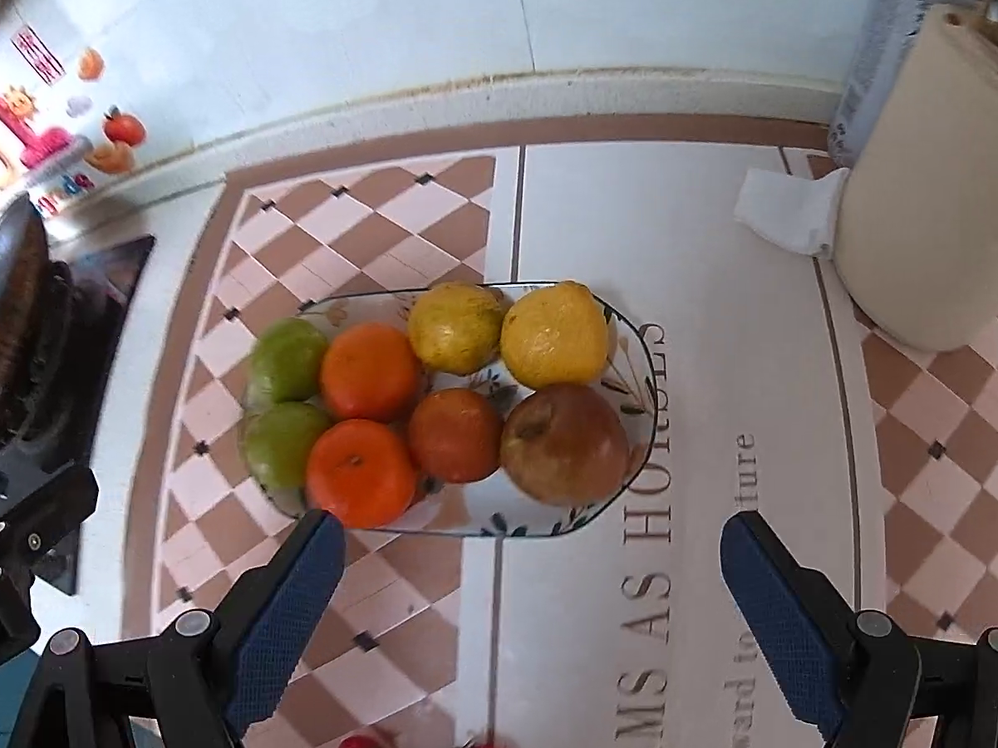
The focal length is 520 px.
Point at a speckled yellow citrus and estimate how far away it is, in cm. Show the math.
Position in the image: (555, 330)
Edges: (500, 340), (607, 329)
Size in pixels = √((607 − 500)² + (340 − 329)²) = 108 px
Physical size ≈ 5.9 cm
Distance = focal length × physical size ÷ size in pixels = 520 × 5.9 ÷ 108 = 28.4 cm
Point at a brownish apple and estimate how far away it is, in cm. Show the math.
Position in the image: (564, 442)
Edges: (501, 445), (628, 445)
Size in pixels = 628 − 501 = 127 px
Physical size ≈ 6.4 cm
Distance = focal length × physical size ÷ size in pixels = 520 × 6.4 ÷ 127 = 26.2 cm
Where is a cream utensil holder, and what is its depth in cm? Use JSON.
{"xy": [947, 202], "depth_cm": 20.2}
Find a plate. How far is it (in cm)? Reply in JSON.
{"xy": [476, 509], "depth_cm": 29.3}
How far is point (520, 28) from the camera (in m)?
0.342
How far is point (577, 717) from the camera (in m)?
0.254
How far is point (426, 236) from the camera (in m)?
0.390
